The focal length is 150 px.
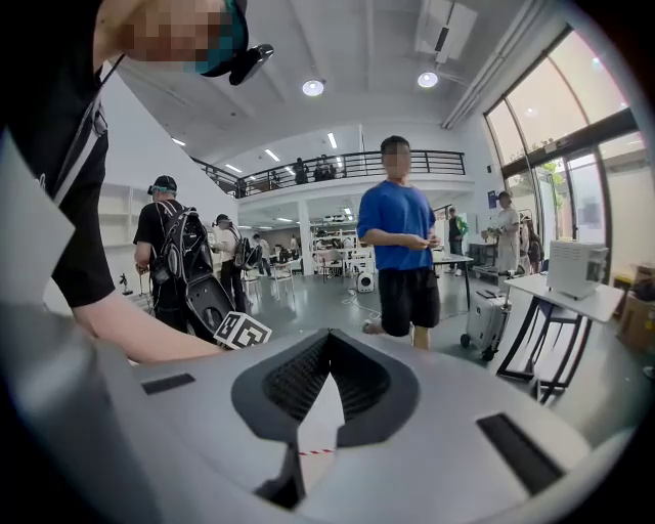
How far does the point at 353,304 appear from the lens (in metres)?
2.396

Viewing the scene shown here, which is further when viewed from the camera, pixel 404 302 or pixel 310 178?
pixel 310 178

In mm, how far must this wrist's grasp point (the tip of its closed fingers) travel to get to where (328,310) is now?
2312

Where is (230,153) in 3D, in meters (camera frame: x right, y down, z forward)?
(-4.068, -4.231, 4.895)

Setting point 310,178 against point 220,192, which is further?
point 310,178

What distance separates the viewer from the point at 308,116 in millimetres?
4059

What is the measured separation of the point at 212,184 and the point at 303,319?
2932 millimetres

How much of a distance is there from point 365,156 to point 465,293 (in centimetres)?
436.7

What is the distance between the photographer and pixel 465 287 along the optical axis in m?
2.408

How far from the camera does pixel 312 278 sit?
439.0 cm

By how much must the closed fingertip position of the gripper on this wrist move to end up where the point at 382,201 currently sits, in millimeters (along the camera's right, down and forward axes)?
(292, -363, 696)

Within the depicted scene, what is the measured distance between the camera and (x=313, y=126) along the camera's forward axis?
4270mm

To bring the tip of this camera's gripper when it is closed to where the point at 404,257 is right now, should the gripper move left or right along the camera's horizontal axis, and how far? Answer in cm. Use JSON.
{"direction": "right", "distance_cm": 42.4}

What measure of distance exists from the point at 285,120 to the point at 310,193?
3031 millimetres

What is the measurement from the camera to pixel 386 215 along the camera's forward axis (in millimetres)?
806

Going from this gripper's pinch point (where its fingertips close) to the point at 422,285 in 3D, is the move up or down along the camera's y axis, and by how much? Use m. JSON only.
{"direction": "down", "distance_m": 0.116}

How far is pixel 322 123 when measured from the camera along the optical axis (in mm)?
4185

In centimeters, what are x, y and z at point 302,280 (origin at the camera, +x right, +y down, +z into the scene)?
(-79.3, 67.0, 421.4)

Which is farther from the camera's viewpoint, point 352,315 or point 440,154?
point 440,154

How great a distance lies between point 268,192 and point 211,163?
3842 millimetres

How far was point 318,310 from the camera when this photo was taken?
7.601 feet

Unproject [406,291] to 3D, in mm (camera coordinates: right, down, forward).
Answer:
(447, 202, 841)

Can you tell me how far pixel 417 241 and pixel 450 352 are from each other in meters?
1.185

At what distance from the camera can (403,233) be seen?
0.777 meters

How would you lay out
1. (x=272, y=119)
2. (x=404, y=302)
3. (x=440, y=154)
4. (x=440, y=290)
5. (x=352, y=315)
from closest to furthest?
(x=404, y=302) → (x=352, y=315) → (x=440, y=290) → (x=440, y=154) → (x=272, y=119)

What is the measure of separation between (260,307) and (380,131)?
604.0 cm

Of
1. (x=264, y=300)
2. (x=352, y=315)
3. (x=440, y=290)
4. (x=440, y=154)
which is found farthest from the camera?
(x=440, y=154)
